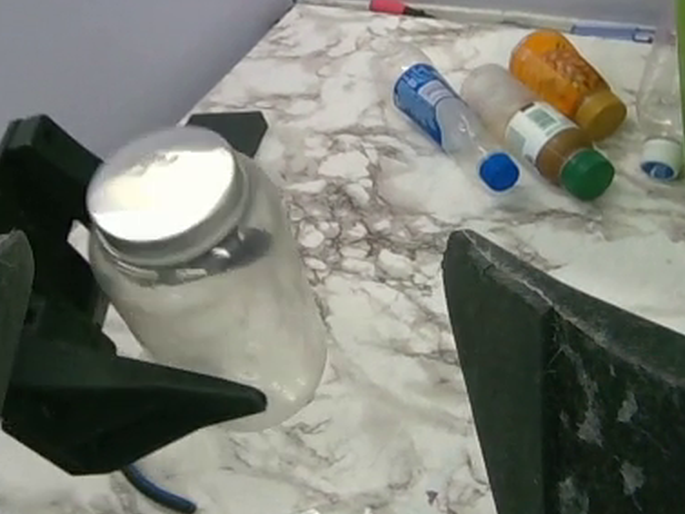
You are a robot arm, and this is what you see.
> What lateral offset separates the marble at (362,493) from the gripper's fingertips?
7.7 cm right
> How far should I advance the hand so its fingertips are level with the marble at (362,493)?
~6.0 cm
